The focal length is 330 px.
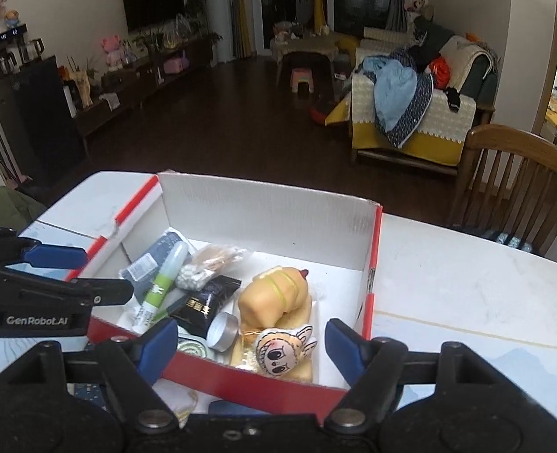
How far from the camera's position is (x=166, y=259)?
351 mm

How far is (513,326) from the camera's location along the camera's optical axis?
32.9 cm

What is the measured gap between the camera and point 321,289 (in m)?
0.385

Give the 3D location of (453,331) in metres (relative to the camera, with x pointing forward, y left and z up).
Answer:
(0.334, -0.210, -0.119)

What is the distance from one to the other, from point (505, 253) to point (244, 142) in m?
1.999

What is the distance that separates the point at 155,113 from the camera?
2785 mm

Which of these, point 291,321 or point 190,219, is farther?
point 190,219

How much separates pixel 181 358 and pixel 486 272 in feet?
1.357

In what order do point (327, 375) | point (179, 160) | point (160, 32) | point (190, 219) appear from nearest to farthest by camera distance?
point (327, 375)
point (190, 219)
point (179, 160)
point (160, 32)

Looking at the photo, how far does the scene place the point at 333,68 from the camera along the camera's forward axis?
9.291 feet

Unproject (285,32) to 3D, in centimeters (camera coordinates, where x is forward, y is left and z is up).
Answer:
(313.9, -11.1, 213.2)

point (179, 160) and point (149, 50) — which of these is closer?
point (179, 160)

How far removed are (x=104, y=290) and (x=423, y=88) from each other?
1699mm

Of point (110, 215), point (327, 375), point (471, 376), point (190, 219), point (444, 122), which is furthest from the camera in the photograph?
point (444, 122)

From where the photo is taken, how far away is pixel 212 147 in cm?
218.7

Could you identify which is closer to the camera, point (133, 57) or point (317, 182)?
point (317, 182)

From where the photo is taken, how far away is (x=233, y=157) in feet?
6.788

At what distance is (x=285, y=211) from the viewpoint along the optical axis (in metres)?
0.379

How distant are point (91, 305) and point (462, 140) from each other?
6.117 ft

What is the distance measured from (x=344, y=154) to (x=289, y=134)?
0.456m

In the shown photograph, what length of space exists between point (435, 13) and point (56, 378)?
13.432ft

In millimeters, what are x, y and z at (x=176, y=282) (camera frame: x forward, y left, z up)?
(342, 111, -61)

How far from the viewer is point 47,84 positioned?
1.693m
